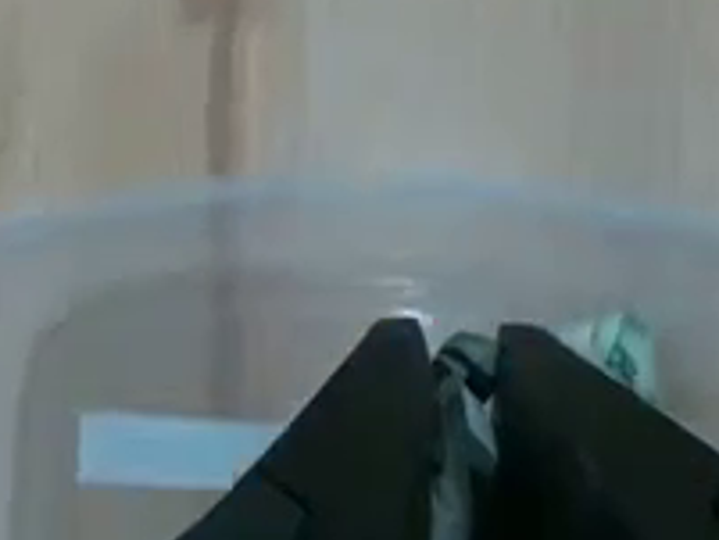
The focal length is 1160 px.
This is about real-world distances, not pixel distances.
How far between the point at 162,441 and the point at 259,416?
1.9 centimetres

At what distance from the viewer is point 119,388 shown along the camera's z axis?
223 millimetres

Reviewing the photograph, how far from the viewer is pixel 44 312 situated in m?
0.224

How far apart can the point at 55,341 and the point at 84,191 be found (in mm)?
30

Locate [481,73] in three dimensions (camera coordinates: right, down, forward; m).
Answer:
(0.025, -0.041, 0.236)

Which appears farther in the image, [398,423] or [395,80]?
[395,80]

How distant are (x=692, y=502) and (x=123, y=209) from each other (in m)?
0.171

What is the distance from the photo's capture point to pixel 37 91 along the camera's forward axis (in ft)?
0.746

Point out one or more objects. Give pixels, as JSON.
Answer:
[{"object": "pale green-and-white sweetener packet", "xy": [463, 413]}]

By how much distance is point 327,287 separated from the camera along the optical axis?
0.229m

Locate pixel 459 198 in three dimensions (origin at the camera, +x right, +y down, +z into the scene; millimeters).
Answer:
(20, -15, 234)

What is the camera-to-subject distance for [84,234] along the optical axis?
22.6 centimetres

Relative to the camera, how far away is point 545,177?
0.236 metres

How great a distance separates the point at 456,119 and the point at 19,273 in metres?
0.091

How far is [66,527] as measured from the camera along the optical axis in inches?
8.72

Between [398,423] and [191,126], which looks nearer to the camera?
[398,423]

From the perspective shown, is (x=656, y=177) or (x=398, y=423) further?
(x=656, y=177)

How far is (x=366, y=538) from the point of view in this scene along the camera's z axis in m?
0.067
